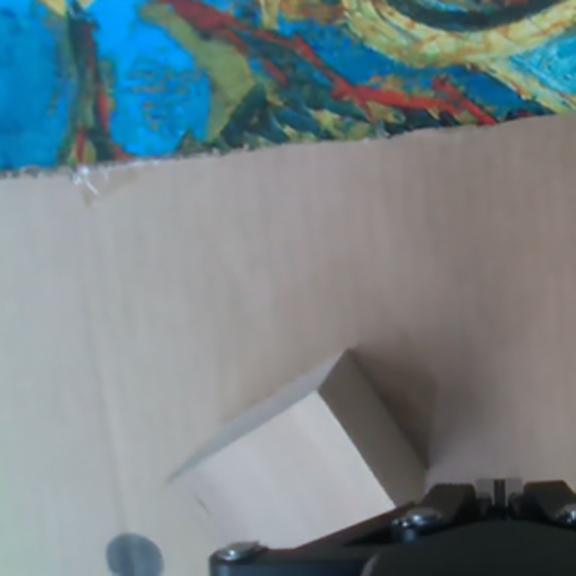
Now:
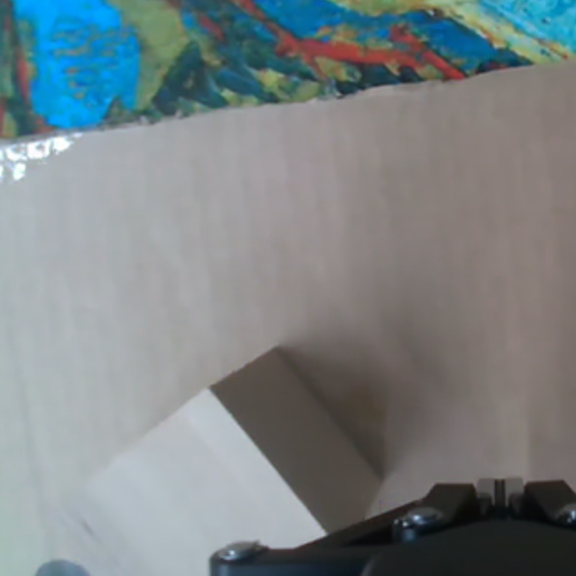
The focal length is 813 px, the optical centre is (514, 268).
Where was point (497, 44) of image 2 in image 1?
[524, 95]
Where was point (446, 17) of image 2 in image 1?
[482, 71]
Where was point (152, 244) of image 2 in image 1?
[219, 261]
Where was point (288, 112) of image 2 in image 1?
[343, 149]
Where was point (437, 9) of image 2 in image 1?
[474, 64]
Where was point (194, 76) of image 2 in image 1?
[258, 114]
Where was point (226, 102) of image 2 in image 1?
[287, 137]
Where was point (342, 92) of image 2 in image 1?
[390, 133]
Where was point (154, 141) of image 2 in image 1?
[224, 171]
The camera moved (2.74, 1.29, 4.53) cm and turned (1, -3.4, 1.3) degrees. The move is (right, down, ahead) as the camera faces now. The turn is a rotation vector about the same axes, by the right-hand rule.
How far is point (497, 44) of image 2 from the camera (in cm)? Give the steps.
Same point in image 1: (524, 95)
Lens distortion: small
Without the rotation = (524, 95) rotated by (-1, 3.4, -1.3) degrees = (568, 109)
Parallax in x = 568 − 497 = 71 px
Pixels from centre = 568 − 514 = 54 px
Depth = (focal length × move right − pixels from centre × move ahead) ÷ parallax = (813 × 2.74 − 54 × 4.53) ÷ 71 = (2227.62 − 244.62) ÷ 71 = 1983 ÷ 71 = 27.9 cm
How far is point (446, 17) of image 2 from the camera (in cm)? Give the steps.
Same point in image 1: (482, 71)
Lens distortion: small
Without the rotation = (482, 71) rotated by (-1, 3.4, -1.3) degrees = (526, 86)
Parallax in x = 526 − 446 = 80 px
Pixels from centre = 526 − 514 = 12 px
Depth = (focal length × move right − pixels from centre × move ahead) ÷ parallax = (813 × 2.74 − 12 × 4.53) ÷ 80 = (2227.62 − 54.36) ÷ 80 = 2173.26 ÷ 80 = 27.2 cm
